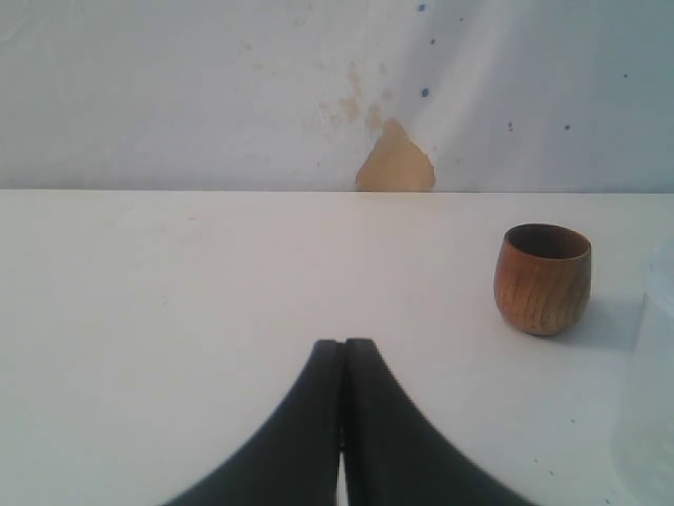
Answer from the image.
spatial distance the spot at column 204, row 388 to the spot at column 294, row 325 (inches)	3.4
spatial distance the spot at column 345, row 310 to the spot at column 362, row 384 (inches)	12.8
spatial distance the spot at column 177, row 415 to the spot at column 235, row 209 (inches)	12.7
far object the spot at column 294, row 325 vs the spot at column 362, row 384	spot at column 294, row 325
